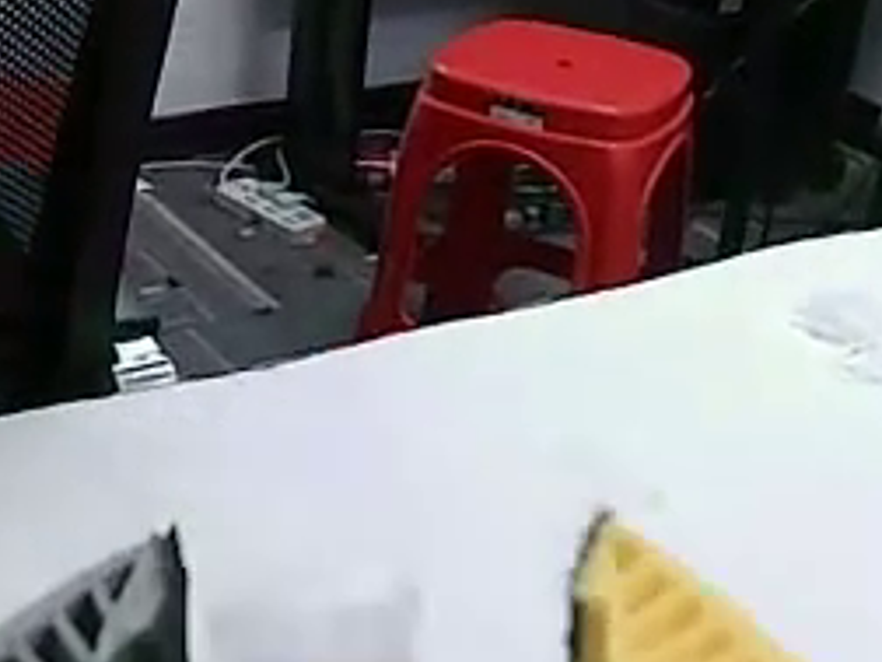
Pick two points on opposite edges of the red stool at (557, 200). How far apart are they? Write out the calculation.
Real size ~ 37.6 cm
Opposite edges: (393, 167), (685, 226)
Apparent size = sqrt((685 - 393)**2 + (226 - 167)**2) = 298 px
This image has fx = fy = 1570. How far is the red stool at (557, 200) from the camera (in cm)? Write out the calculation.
Distance = focal length * real size / apparent size = 1570 * 37.6 / 298 = 198.1 cm
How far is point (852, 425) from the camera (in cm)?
49.2
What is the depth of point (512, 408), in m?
0.49
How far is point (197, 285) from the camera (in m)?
2.12
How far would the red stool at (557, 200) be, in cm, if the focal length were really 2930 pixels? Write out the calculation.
Distance = focal length * real size / apparent size = 2930 * 37.6 / 298 = 369.7 cm
